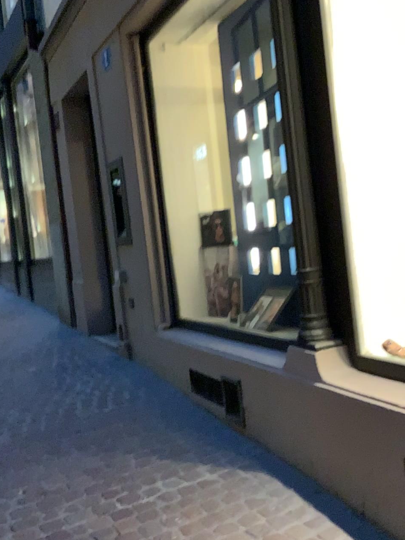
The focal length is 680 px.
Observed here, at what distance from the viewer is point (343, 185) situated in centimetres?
275

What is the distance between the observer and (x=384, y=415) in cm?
234

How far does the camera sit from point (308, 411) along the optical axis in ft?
9.35

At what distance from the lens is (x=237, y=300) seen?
15.1 feet

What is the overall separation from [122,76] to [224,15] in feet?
3.18

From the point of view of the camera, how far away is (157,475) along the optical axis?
3.16 metres

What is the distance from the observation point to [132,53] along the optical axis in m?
4.72

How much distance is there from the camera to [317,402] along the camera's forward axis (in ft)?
9.06

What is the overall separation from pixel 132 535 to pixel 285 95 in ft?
6.10

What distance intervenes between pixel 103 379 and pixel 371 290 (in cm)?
261

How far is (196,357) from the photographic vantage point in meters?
4.18

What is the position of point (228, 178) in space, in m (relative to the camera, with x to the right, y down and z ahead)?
(0.18, -0.63, 4.68)

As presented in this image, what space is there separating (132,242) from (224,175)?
2.76 feet

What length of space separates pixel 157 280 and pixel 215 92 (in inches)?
55.7

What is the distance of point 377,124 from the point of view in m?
2.81

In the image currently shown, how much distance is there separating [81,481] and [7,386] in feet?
6.28

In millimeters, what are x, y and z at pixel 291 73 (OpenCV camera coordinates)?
(370, -814, 2809)

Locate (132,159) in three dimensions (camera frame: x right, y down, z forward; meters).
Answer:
(-0.49, -0.78, 4.82)
